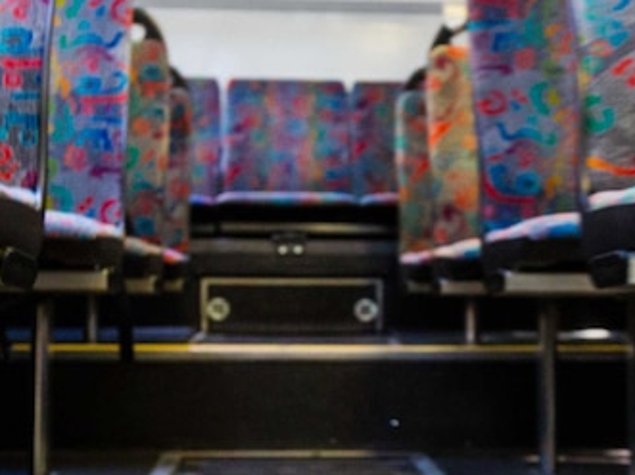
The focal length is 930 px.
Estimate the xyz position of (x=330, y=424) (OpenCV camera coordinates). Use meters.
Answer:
(0.04, 0.53, 2.62)

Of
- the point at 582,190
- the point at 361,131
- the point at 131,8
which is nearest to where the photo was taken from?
the point at 582,190

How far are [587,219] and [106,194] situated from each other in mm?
1184

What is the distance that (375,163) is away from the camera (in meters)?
5.04

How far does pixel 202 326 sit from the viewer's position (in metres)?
3.76

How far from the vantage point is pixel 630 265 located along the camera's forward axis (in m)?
1.11

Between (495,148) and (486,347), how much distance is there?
29.9 inches

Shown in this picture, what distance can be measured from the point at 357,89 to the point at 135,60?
2.41m

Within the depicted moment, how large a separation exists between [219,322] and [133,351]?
119 cm

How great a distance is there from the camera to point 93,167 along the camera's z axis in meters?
2.08

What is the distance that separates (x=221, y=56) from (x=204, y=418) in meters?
4.08

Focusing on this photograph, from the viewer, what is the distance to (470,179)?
2.96 m

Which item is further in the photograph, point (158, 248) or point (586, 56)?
point (158, 248)

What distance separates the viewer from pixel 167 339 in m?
3.03

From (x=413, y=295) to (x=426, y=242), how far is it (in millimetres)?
592

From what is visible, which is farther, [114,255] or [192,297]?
[192,297]

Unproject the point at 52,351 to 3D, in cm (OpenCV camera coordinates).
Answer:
(-75, 33, 263)

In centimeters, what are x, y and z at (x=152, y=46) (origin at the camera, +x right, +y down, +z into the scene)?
(-48, -55, 281)

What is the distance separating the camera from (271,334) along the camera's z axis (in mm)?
3542

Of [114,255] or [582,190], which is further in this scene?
[114,255]

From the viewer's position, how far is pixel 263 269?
3.81 metres

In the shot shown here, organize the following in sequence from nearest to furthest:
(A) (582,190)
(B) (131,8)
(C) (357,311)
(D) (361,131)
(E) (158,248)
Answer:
(A) (582,190)
(B) (131,8)
(E) (158,248)
(C) (357,311)
(D) (361,131)

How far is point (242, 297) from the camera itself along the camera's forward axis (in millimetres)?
3727
